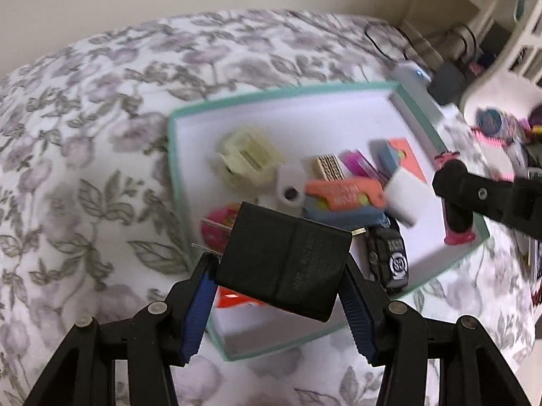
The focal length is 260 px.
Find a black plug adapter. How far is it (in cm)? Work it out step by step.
Pixel: (279, 259)
Endpoints: (226, 245), (340, 278)
Apparent size = √((340 − 226)² + (278 − 245)²) = 119 px
Actual size ≈ 5.0 cm
Distance = focal length × actual size / apparent size = 260 × 5.0 / 119 = 10.9 cm
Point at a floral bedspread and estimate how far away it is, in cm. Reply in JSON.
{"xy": [59, 221], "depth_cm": 20.1}
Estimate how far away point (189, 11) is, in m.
0.39
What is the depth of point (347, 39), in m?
0.39
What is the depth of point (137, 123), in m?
0.26
